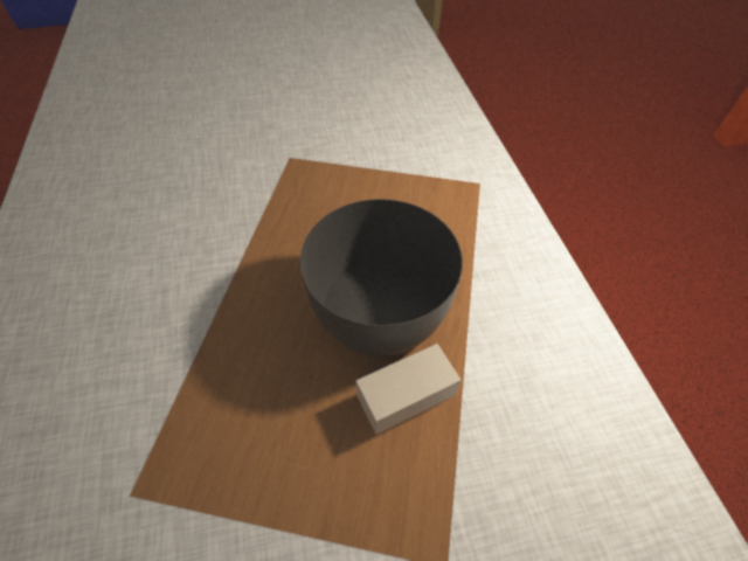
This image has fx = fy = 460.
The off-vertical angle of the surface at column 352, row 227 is 5°.
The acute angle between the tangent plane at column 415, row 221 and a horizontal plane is 88°.
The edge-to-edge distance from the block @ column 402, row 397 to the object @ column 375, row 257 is 0.011m.
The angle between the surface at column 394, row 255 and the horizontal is 70°.
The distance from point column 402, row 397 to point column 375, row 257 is 0.242m.
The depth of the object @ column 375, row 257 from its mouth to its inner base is 0.114m.
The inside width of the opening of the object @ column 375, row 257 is 0.197m.
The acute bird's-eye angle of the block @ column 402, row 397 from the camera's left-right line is 26°.
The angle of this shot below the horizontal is 54°.
